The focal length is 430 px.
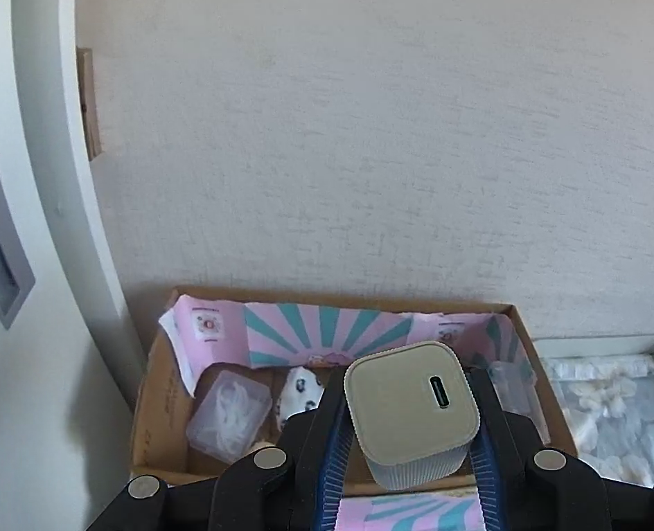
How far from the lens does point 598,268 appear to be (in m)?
0.37

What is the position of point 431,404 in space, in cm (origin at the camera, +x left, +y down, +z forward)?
(-2.4, 3.4, 9.7)

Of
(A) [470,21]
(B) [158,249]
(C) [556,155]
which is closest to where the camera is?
(A) [470,21]

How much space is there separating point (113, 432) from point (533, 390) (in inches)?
16.34

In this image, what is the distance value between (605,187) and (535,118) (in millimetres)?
104

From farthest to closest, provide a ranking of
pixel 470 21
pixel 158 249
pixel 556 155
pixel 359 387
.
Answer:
pixel 158 249
pixel 556 155
pixel 470 21
pixel 359 387

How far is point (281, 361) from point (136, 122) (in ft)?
0.85

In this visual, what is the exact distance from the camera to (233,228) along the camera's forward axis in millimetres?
349

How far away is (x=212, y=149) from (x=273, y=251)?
103mm

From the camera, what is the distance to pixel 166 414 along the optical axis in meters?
0.32

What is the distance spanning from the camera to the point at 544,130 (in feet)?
0.95

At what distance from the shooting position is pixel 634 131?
0.28 meters

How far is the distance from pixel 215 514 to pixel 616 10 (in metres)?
0.36

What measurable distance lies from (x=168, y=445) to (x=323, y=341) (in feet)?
0.57

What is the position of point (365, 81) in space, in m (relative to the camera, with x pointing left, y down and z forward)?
(-0.022, -0.127, 0.275)

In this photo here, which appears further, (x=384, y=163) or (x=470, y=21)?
(x=384, y=163)

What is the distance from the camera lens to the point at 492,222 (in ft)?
1.13

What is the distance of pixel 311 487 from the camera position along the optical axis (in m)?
0.08

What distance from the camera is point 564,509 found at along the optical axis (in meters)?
0.06

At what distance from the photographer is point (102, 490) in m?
0.34

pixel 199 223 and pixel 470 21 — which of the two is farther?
pixel 199 223

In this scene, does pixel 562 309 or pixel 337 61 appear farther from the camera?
pixel 562 309

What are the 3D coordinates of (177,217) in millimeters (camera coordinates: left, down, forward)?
(126, -40, 341)
